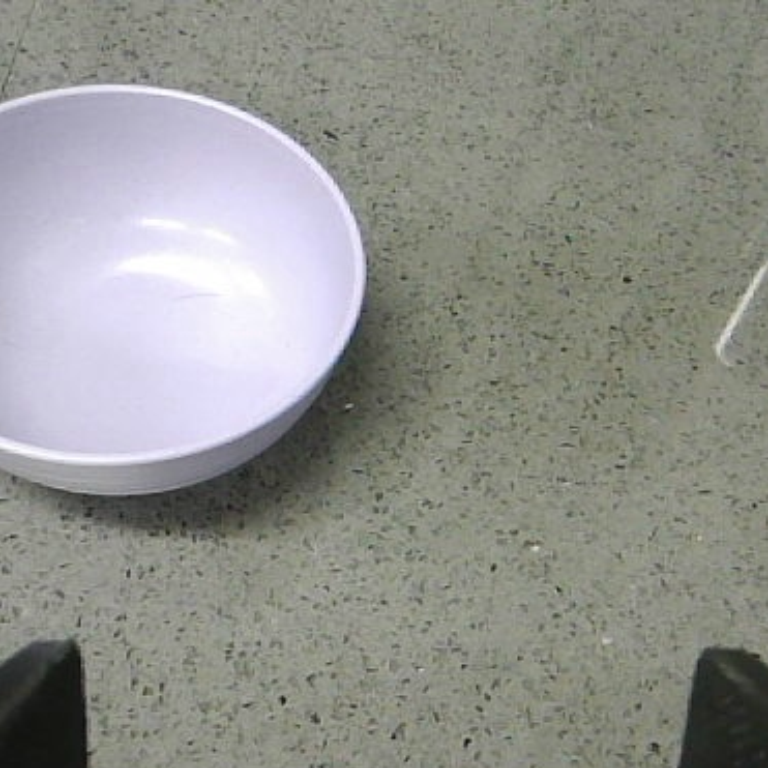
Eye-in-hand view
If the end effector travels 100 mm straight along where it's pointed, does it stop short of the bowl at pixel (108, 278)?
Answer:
Yes
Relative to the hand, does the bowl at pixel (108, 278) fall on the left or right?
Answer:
Left
